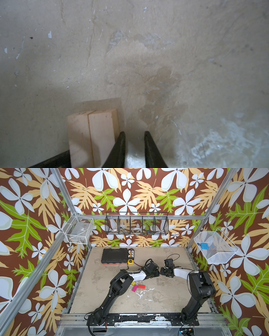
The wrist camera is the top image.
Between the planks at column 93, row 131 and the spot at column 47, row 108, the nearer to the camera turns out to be the planks at column 93, row 131.
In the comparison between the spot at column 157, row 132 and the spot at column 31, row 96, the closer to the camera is the spot at column 157, row 132.
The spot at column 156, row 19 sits 9.9 centimetres from the camera.
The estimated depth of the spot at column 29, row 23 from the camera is 12.3 centimetres.
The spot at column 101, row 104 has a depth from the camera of 10.7 centimetres.
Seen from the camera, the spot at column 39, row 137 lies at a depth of 11.8 centimetres.
